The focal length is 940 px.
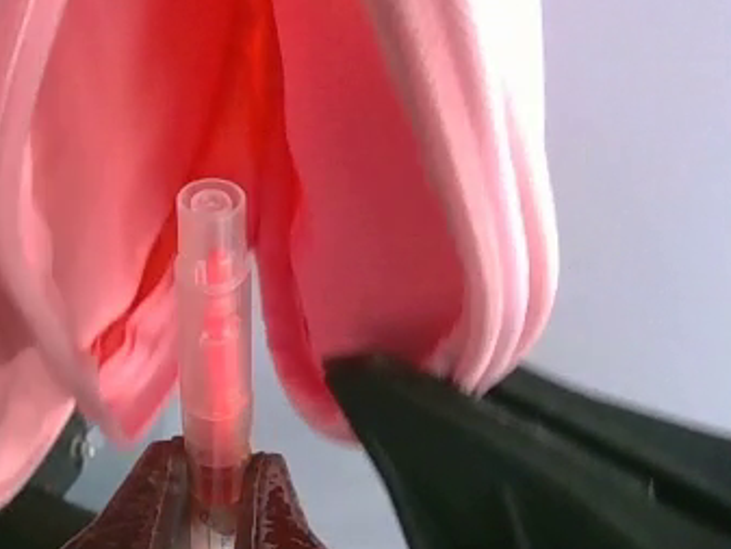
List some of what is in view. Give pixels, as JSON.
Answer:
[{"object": "thin red-and-clear pen", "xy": [213, 367]}]

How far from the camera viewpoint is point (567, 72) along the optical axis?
0.60 metres

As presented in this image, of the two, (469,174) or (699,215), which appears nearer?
(469,174)

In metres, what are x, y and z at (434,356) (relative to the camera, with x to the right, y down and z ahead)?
(0.012, 0.015, 0.175)

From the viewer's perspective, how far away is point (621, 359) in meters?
0.68

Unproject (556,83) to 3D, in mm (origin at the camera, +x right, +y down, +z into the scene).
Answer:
(118, -120, 608)

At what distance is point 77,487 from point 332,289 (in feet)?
1.45

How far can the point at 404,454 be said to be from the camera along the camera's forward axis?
0.584 ft

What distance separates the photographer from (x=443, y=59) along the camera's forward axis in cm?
13.3

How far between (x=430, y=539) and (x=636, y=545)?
0.04 metres

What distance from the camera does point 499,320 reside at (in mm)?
164

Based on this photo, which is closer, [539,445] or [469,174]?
[469,174]

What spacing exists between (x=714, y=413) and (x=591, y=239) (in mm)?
155

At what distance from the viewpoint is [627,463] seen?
179 mm

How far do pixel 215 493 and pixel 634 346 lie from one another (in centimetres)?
59.2

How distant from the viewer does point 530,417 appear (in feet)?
0.59

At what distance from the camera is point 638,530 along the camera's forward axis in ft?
0.55

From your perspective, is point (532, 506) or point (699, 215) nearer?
point (532, 506)
